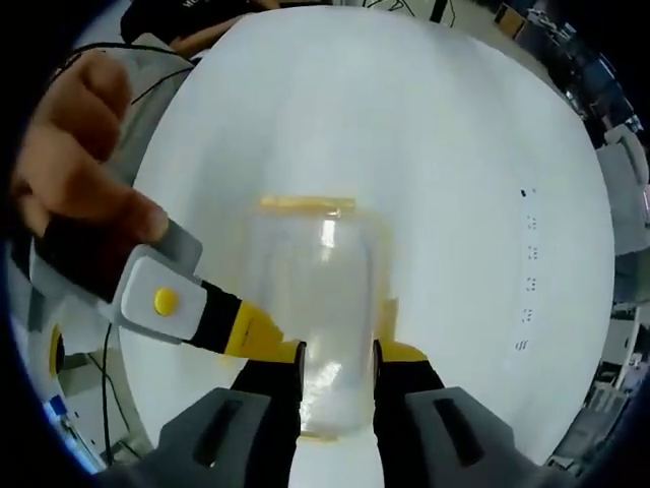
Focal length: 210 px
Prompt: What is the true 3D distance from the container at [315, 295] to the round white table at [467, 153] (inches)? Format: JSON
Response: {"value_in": 9.9}

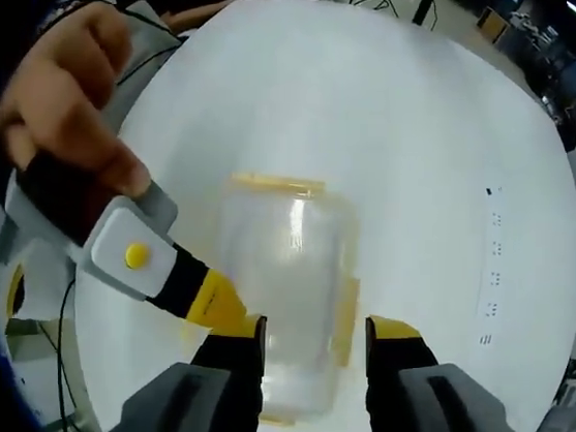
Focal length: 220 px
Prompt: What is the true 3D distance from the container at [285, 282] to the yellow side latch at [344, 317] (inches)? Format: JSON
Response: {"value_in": 2.7}

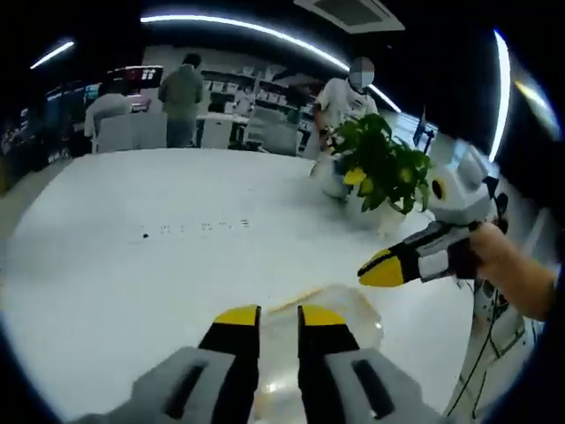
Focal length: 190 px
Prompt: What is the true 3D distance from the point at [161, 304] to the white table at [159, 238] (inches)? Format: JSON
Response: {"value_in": 5.6}

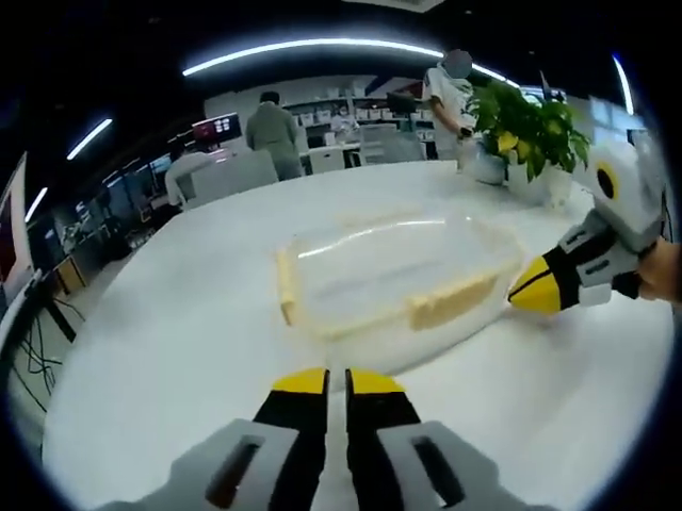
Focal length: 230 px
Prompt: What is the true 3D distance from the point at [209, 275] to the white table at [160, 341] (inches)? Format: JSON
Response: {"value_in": 5.2}

